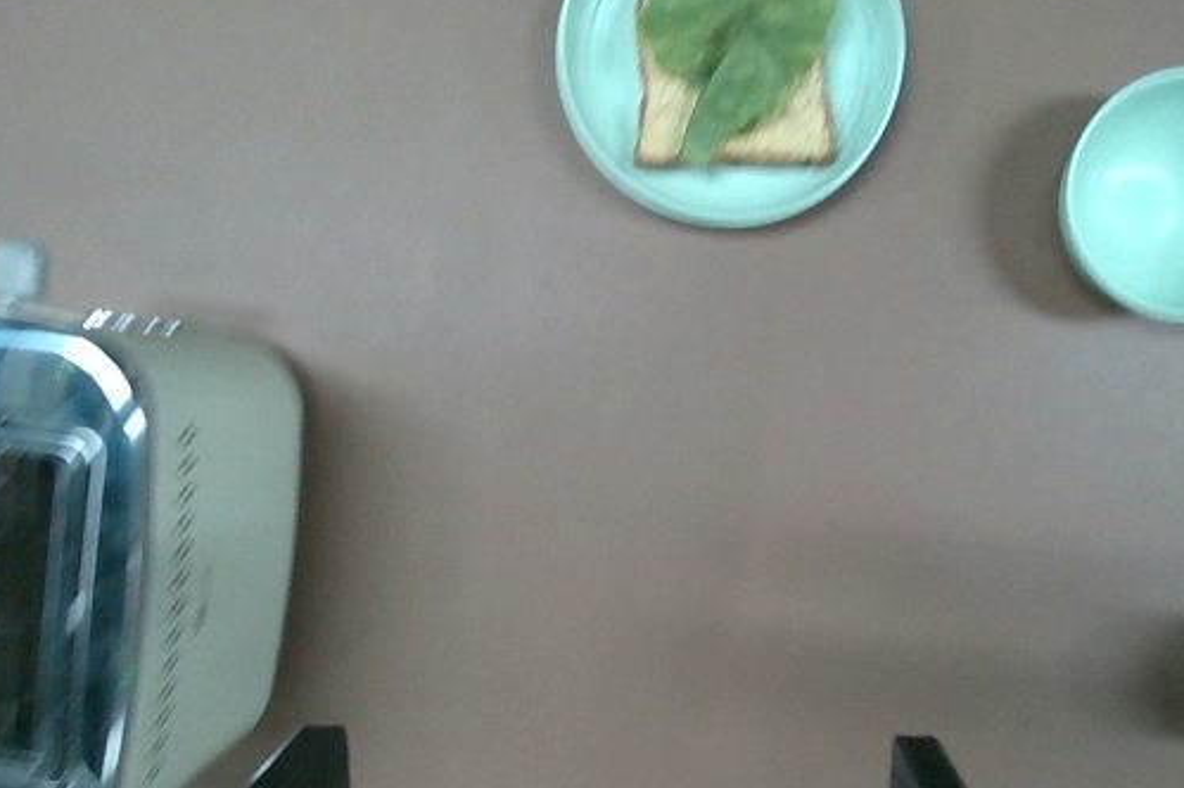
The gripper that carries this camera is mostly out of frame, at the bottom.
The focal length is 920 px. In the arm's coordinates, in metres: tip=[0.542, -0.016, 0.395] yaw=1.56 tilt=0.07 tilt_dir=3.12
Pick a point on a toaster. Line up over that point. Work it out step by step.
Toaster: pixel (105, 456)
Going straight down, the gripper lands at: (664, 530)
Error right in the image ≈ -0.234 m
Error up in the image ≈ 0.055 m
Image right, in the arm's axes = (cos(yaw), sin(yaw)) = (cos(1.56), sin(1.56)) = (0.011, 1.000)
Image up, in the arm's axes = (-sin(yaw), cos(yaw)) = (-1.000, 0.011)
Move = error right × image right + error up × image up = -0.234 × (0.011, 1.000) + 0.055 × (-1.000, 0.011) = (-0.058, -0.233) m
Goal = tip + move = (0.542, -0.016) + (-0.058, -0.233) = (0.484, -0.249) m
Length of the move = √((-0.058)² + (-0.233)²) = 0.240 m
Lined up already (within 0.02 m)? 0.240 ≥ 0.02, so no
